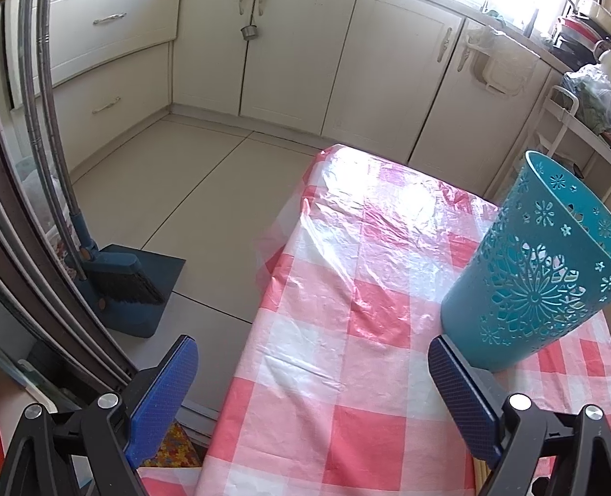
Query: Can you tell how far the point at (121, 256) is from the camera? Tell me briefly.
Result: It's roughly 0.450 meters from the lens.
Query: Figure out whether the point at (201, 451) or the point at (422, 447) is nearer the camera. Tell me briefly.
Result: It looks like the point at (422, 447) is nearer.
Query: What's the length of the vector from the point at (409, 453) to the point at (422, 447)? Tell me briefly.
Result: 0.011 meters
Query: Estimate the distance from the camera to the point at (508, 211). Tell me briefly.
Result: 0.173 meters, roughly.
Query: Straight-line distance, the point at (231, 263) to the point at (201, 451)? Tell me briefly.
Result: I'd say 0.482 meters.
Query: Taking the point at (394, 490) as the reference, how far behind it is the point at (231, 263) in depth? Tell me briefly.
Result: Approximately 0.649 meters.
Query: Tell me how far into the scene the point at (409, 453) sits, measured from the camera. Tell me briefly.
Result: The point at (409, 453) sits about 0.164 meters away.
